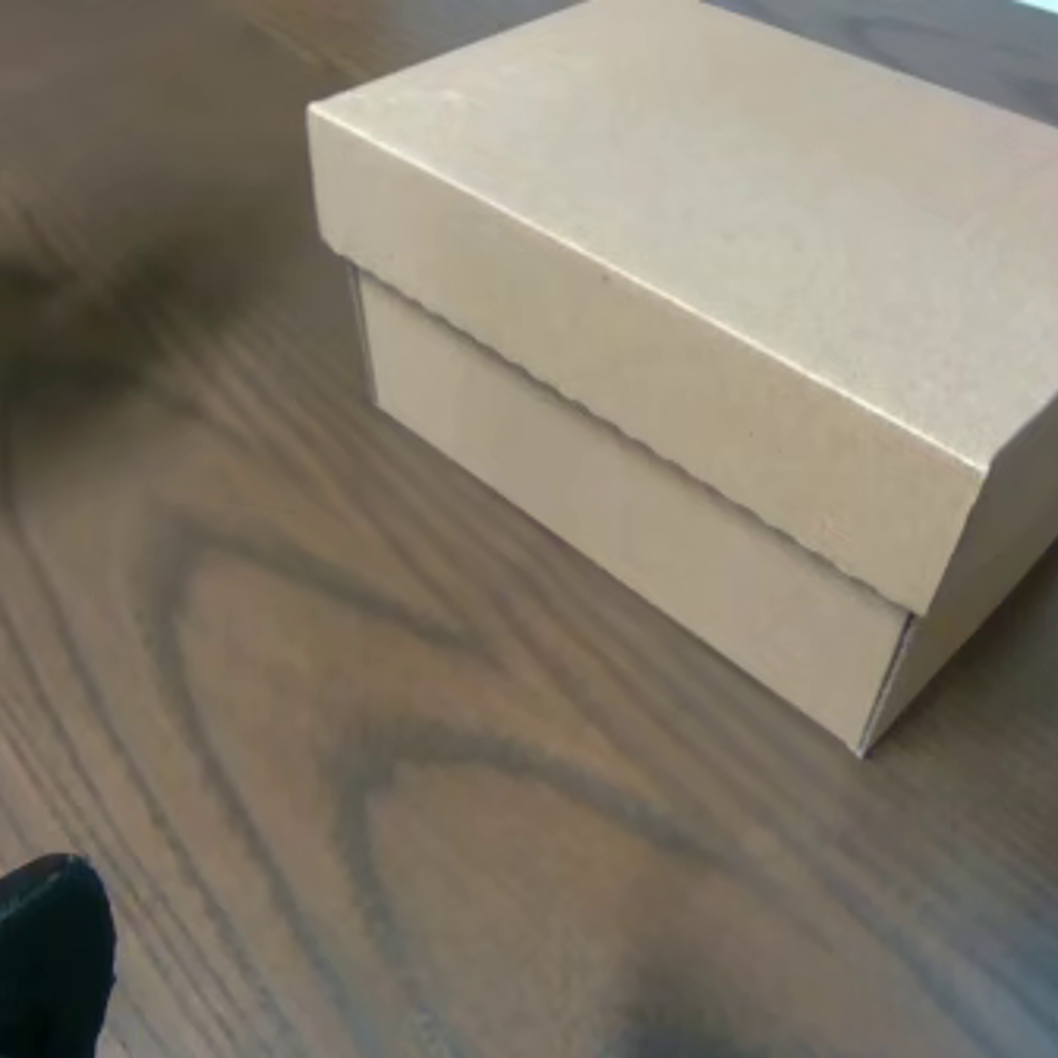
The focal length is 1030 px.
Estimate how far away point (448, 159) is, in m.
0.24
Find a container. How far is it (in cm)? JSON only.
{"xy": [757, 284], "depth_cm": 21.0}
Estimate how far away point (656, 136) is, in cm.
25.3
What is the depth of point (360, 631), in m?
0.28
